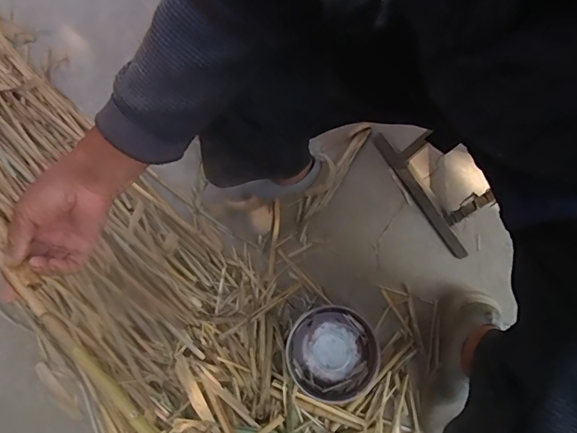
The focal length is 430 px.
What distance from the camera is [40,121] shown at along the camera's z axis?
2.972 feet

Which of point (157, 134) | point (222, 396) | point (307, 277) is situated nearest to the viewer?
point (157, 134)

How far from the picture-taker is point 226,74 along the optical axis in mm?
371

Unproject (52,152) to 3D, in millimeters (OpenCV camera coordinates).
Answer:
(-474, -129, 867)

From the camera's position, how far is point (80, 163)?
0.424 m

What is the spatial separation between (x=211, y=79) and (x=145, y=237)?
0.490 metres

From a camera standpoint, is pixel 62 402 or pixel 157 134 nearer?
pixel 157 134

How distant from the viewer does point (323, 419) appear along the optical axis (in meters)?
0.774

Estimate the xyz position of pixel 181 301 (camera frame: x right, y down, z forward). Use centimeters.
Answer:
(-18.9, 15.1, 76.5)

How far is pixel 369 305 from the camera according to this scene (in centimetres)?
84.5

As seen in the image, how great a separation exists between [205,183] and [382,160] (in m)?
0.371

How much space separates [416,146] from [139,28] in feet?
2.413

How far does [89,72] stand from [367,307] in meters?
0.830

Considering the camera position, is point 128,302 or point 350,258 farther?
point 350,258

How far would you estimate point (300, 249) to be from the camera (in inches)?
34.07

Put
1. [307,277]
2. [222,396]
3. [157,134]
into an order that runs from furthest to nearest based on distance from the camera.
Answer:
[307,277] > [222,396] > [157,134]

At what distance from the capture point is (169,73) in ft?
1.237

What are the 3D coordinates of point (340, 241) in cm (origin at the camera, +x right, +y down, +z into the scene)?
(10.6, 5.0, 87.5)

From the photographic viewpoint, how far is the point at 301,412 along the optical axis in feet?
2.548

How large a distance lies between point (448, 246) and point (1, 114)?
94.1 centimetres

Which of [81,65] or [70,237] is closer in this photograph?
[70,237]

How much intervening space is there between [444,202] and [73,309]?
0.727 metres

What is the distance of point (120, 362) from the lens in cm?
72.4
